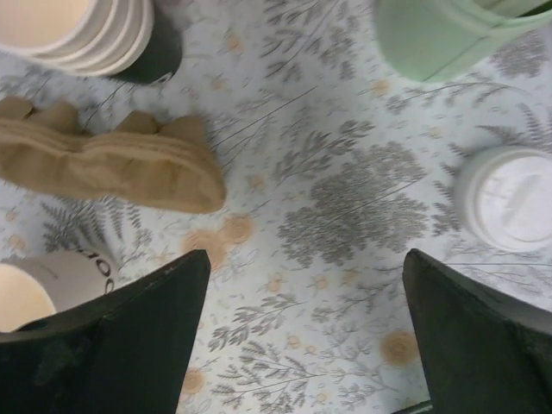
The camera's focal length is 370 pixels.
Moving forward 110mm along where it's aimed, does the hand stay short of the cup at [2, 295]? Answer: nope
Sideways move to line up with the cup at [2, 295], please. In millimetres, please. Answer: left by 230mm
